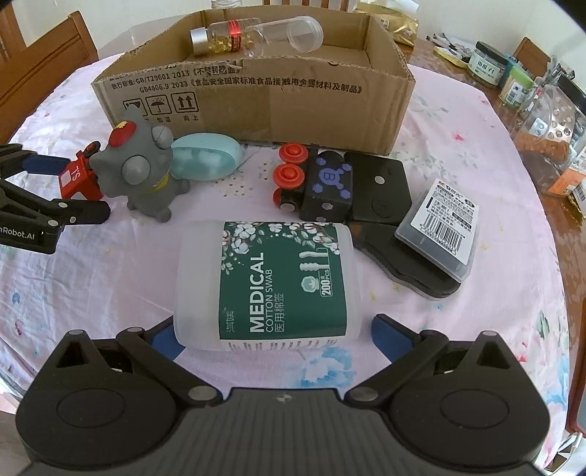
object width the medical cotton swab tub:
8.0cm
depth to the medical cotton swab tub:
11.6cm
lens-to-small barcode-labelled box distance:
15.3cm
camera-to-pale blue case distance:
17.4cm
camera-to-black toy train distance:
15.8cm
